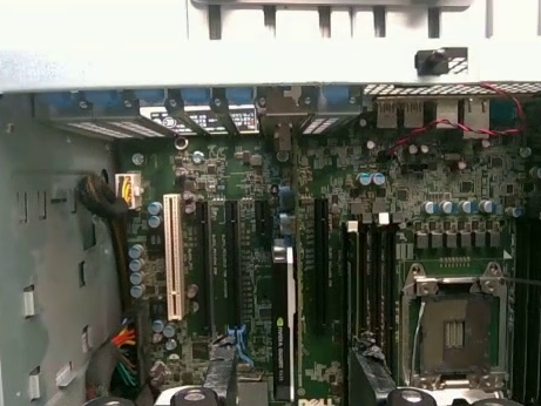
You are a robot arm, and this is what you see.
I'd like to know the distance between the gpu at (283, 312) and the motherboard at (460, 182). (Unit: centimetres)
16.2 cm.

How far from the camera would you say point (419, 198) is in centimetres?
32.3 cm.

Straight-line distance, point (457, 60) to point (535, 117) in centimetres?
18.5 cm.

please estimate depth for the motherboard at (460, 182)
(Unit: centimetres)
32.3 cm.

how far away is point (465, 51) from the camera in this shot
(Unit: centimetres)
17.2 cm.

